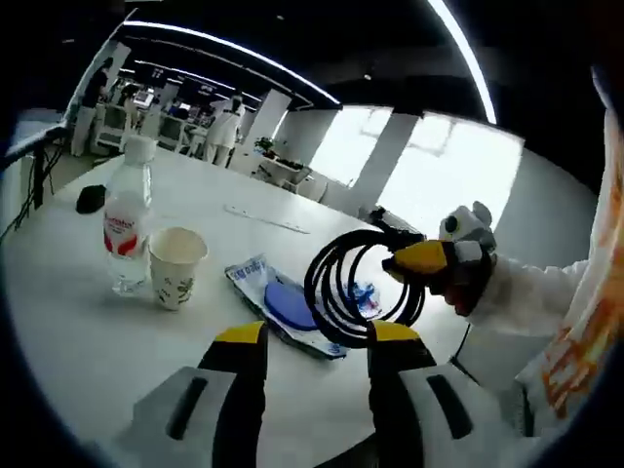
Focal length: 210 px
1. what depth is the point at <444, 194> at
about 2.31 m
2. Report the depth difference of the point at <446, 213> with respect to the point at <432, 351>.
about 1.89 m
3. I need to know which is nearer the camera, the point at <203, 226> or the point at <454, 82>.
the point at <203, 226>
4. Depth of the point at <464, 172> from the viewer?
about 2.08 m
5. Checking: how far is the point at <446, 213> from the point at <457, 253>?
about 2.60 m
